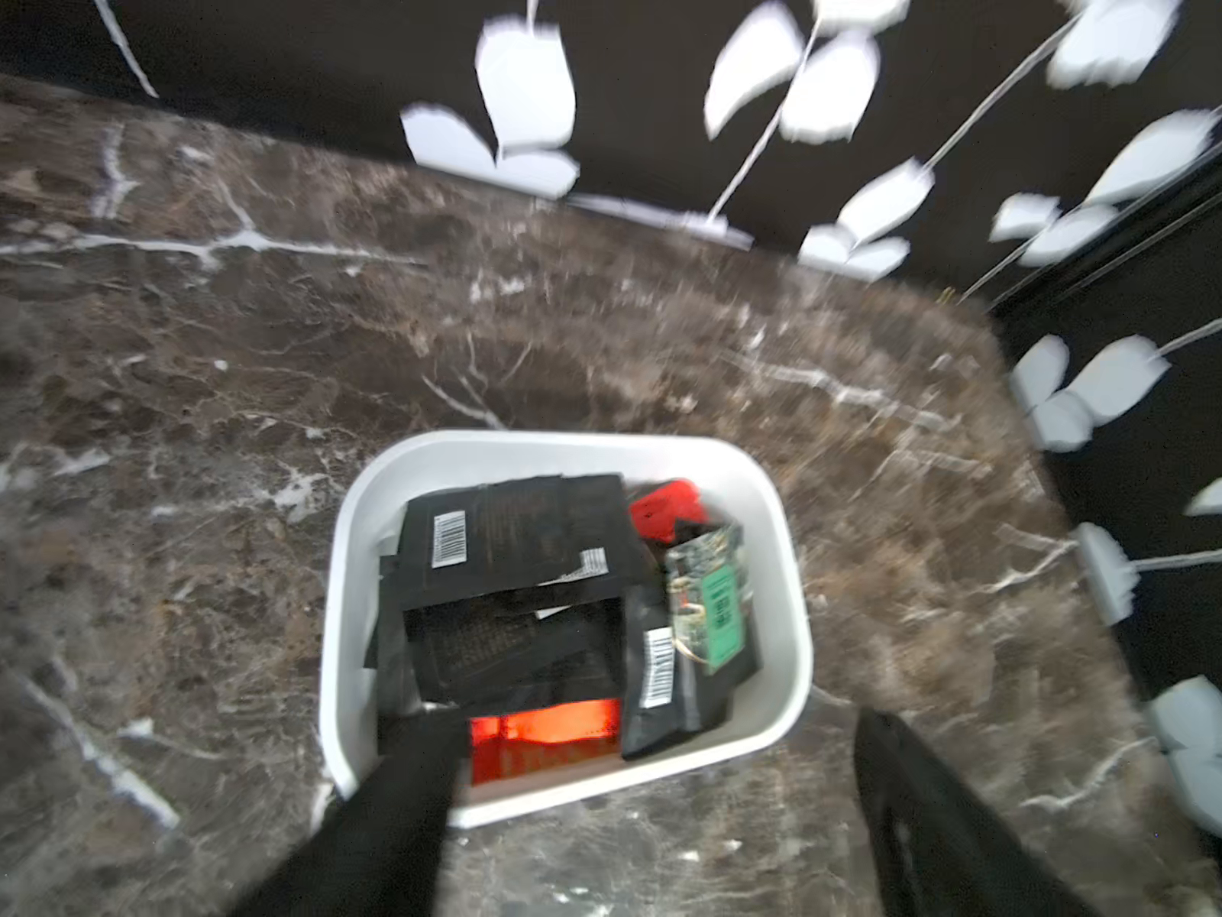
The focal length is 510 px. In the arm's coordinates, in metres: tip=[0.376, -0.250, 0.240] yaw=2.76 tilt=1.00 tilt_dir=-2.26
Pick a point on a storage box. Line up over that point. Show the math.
Storage box: at (441, 460)
Going straight down, the gripper lands at: (506, 729)
Error right in the image ≈ -0.050 m
Error up in the image ≈ 0.122 m
Image right, in the arm's axes = (cos(yaw), sin(yaw)) = (cos(2.76), sin(2.76)) = (-0.928, 0.372)
Image up, in the arm's axes = (-sin(yaw), cos(yaw)) = (-0.372, -0.928)
Move = error right × image right + error up × image up = -0.050 × (-0.928, 0.372) + 0.122 × (-0.372, -0.928) = (0.001, -0.132) m
Target = tip + move = (0.376, -0.250) + (0.001, -0.132) = (0.377, -0.382) m
Distance to move = √(0.001² + (-0.132)²) = 0.132 m
Lined up before moving (within 0.02 m)? 0.132 ≥ 0.02, so no
